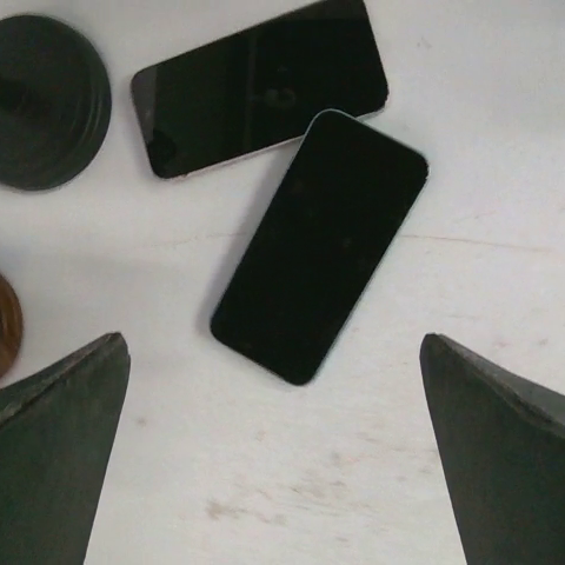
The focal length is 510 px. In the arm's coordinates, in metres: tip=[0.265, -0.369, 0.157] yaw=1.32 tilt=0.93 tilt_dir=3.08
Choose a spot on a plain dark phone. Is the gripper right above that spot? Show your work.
Plain dark phone: at (232, 99)
Spot straight below the gripper: (331, 320)
Gap right in the picture ≈ -0.057 m
Gap up in the picture ≈ 0.128 m
Picture right, in the arm's axes = (cos(yaw), sin(yaw)) = (cos(1.32), sin(1.32)) = (0.248, 0.969)
Picture up, in the arm's axes = (-sin(yaw), cos(yaw)) = (-0.969, 0.248)
Move = gap right · picture right + gap up · picture up = -0.057 · (0.248, 0.969) + 0.128 · (-0.969, 0.248) = (-0.138, -0.023) m
New position = tip + move = (0.265, -0.369) + (-0.138, -0.023) = (0.127, -0.392) m
Length of the move = √((-0.138)² + (-0.023)²) = 0.140 m
Lined up (within 0.02 m)? 0.140 ≥ 0.02, so no
